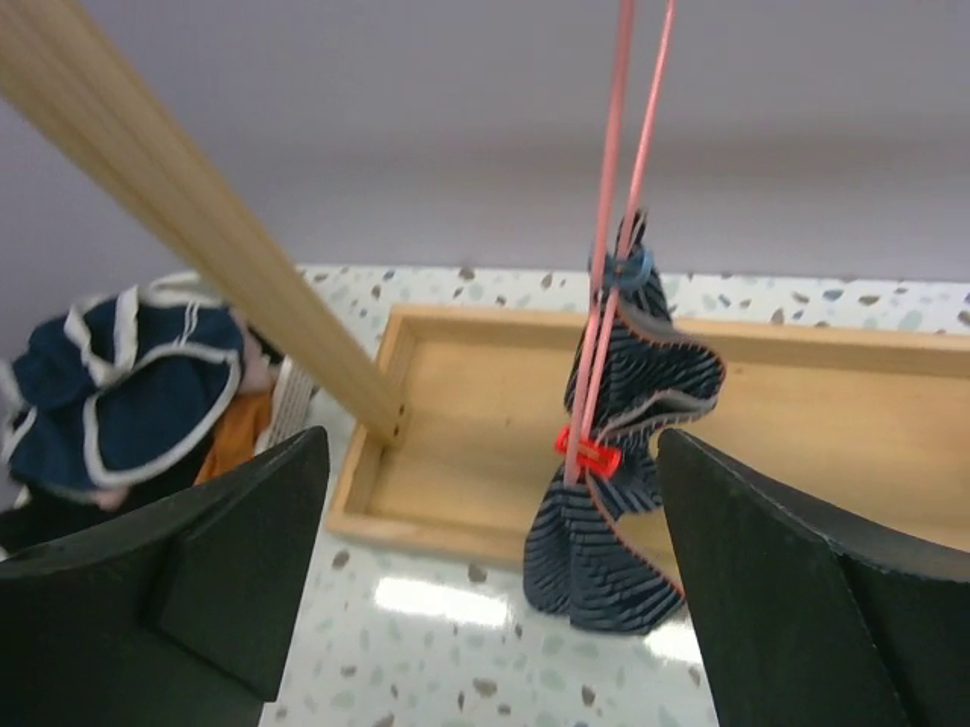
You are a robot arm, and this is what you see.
On the screen, to get to the blue clip @ [628, 273], which vertical direction does the red clip @ [597, 458] need to take?
Answer: up
The blue clip @ [628, 273]: move left or right to align with the gripper?
Answer: left
On which side of the red clip @ [597, 458] does the gripper appear in the picture, right or left?
Answer: left
Can you tell me whether moving the gripper 0.035 m forward would bring its fingertips beyond the red clip @ [597, 458]?
Answer: no
